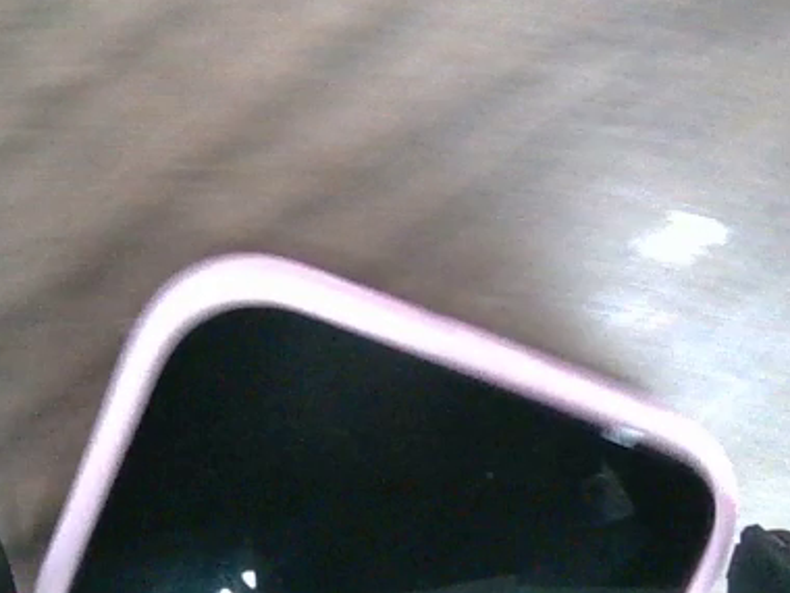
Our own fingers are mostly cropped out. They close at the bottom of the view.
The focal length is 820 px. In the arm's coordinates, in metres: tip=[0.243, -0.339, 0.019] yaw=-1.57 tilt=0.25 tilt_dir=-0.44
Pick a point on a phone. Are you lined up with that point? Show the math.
Phone: pixel (369, 537)
Spot straight below the gripper: (369, 574)
Error right in the picture ≈ 0.000 m
Error up in the picture ≈ 0.005 m
Picture right, in the arm's axes = (cos(yaw), sin(yaw)) = (cos(-1.57), sin(-1.57)) = (0.001, -1.000)
Picture up, in the arm's axes = (-sin(yaw), cos(yaw)) = (1.000, 0.001)
Move = error right × picture right + error up × picture up = 0.000 × (0.001, -1.000) + 0.005 × (1.000, 0.001) = (0.005, 0.000) m
Target = tip + move = (0.243, -0.339) + (0.005, 0.000) = (0.248, -0.339) m
Distance to move = √(0.005² + 0.000²) = 0.005 m
Lined up (within 0.02 m)? 0.005 < 0.02, so yes
